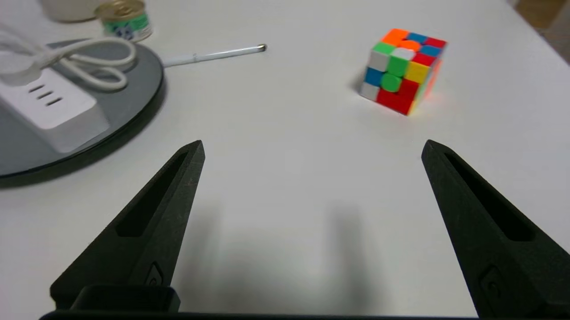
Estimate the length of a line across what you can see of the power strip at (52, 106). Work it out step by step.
Actual size: about 5.5 cm
Edge pixels: (33, 130), (72, 82)
Size in pixels = sqrt((72 - 33)^2 + (130 - 82)^2) = 62 px
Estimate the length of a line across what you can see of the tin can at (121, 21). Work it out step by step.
Actual size: about 6.0 cm
Edge pixels: (103, 27), (146, 14)
Size in pixels = sqrt((146 - 103)^2 + (27 - 14)^2) = 45 px
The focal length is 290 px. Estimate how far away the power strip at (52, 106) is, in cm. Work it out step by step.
Distance = focal length * actual size / size in pixels = 290 * 5.5 / 62 = 25.7 cm
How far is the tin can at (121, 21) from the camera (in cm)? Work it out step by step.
Distance = focal length * actual size / size in pixels = 290 * 6.0 / 45 = 38.7 cm
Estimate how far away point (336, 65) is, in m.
0.37
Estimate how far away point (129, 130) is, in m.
0.28
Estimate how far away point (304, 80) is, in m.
0.35
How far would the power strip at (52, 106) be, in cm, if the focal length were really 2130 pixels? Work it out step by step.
Distance = focal length * actual size / size in pixels = 2130 * 5.5 / 62 = 189.0 cm
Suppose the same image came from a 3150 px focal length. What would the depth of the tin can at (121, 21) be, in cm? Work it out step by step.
Distance = focal length * actual size / size in pixels = 3150 * 6.0 / 45 = 420.0 cm
